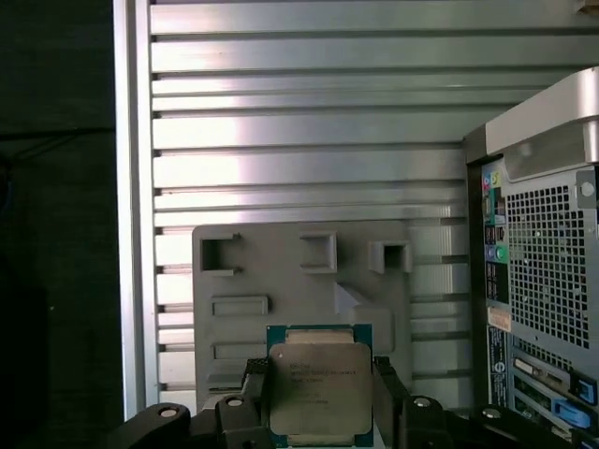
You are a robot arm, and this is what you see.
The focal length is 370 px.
Between the point at (65, 135) and the point at (552, 273), the one closer to the camera is the point at (552, 273).
Measured from the camera, the point at (518, 417) is 10.4 cm away.
In this photo, of the point at (383, 419) and the point at (190, 247), the more distant one is the point at (190, 247).
The camera is separated from the point at (462, 22) by 39.0 cm.
